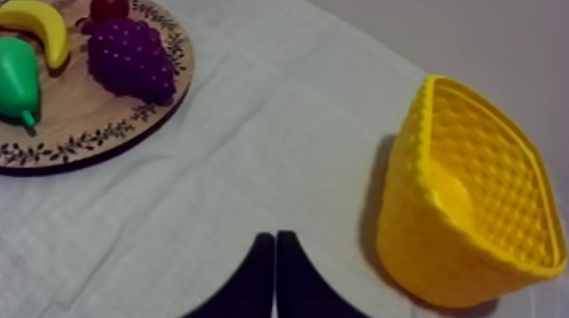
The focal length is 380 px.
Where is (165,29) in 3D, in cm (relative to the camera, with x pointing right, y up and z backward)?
(-13.5, 14.5, -39.4)

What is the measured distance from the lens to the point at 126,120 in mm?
297

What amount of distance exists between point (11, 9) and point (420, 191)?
43.0 centimetres

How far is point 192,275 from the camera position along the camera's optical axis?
249 millimetres

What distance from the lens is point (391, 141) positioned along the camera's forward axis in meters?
0.427

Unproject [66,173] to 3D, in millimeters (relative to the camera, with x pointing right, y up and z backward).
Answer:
(-167, -11, -257)

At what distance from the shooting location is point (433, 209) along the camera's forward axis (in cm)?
22.9

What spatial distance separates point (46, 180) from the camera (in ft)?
0.807

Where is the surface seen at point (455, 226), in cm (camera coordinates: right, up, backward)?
(10.9, -4.3, -22.2)

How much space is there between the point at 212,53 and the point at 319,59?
0.146 meters

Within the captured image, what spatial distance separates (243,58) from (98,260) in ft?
0.927

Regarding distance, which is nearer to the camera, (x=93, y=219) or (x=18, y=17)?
(x=93, y=219)

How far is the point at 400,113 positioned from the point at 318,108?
0.420 ft

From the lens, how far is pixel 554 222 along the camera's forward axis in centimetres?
29.5

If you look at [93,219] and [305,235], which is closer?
[93,219]

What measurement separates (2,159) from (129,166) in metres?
0.106

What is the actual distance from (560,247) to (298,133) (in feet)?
0.921

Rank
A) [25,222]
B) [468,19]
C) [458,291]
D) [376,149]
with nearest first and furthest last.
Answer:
[25,222], [458,291], [376,149], [468,19]

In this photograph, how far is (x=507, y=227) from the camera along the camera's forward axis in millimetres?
350

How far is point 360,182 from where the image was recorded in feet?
1.202

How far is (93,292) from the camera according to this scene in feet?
0.700

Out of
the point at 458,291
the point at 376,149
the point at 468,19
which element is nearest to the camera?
the point at 458,291

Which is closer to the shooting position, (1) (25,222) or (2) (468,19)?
(1) (25,222)
